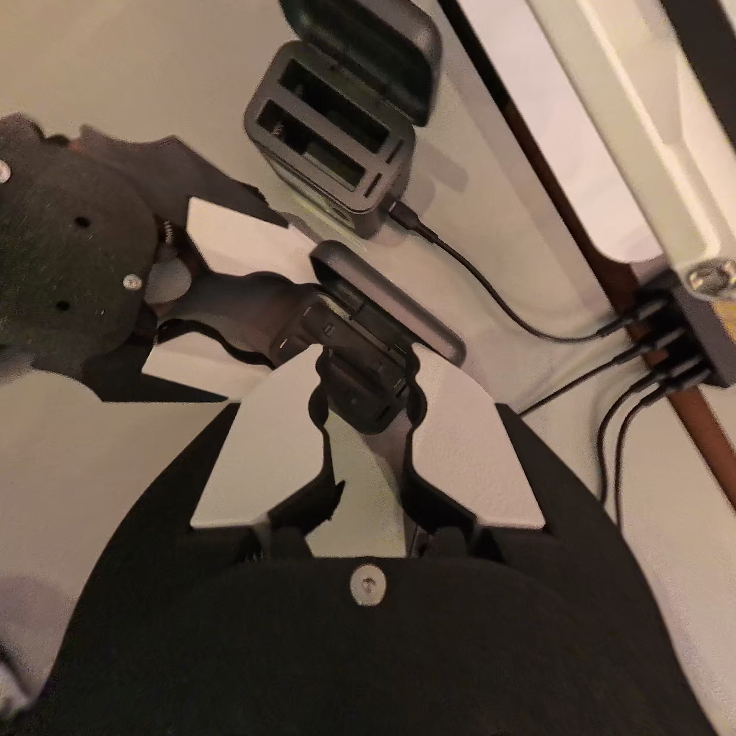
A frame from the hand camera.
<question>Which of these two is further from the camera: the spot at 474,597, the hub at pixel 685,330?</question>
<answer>the hub at pixel 685,330</answer>
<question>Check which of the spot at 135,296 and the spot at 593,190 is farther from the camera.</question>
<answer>the spot at 593,190</answer>
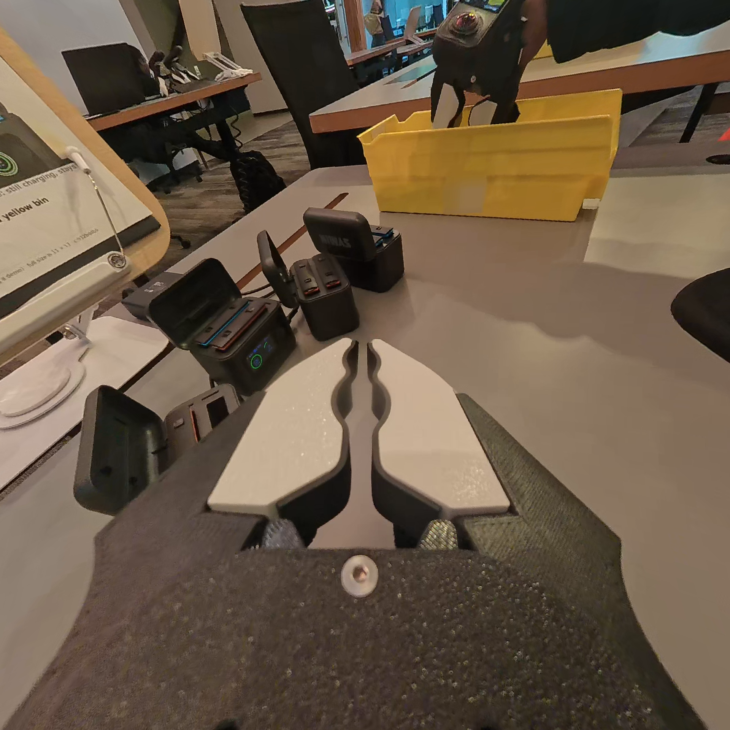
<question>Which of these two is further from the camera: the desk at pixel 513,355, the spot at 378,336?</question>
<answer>the spot at 378,336</answer>
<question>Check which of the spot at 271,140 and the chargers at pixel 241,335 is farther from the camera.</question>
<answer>the spot at 271,140</answer>
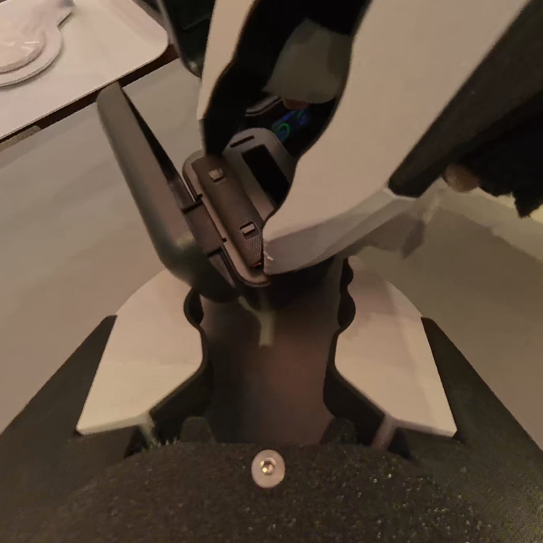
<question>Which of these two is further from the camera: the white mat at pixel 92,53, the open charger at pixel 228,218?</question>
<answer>the white mat</answer>
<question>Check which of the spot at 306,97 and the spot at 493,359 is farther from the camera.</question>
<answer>the spot at 493,359</answer>
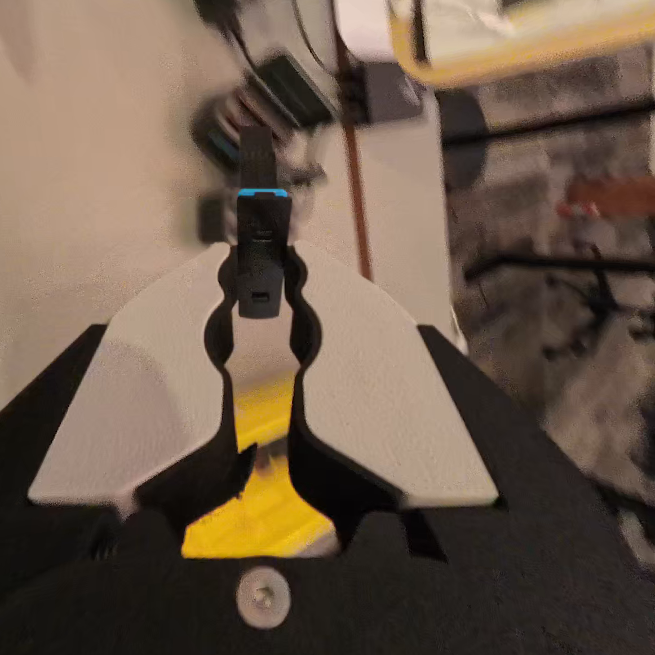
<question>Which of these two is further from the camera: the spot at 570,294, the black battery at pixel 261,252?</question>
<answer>the spot at 570,294</answer>
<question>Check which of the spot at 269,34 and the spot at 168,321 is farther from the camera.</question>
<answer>the spot at 269,34</answer>
